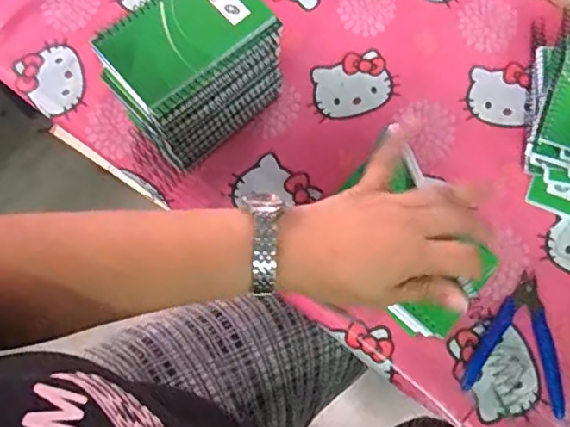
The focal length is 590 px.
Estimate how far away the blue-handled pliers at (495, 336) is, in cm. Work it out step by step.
Edges: (523, 274), (562, 419)
Physical span across the view ≈ 13.5 cm
Span in pixels = sqrt((562 - 523)^2 + (419 - 274)^2) = 150 px
Depth = focal length * physical span / span in pixels = 590 * 13.5 / 150 = 53.1 cm
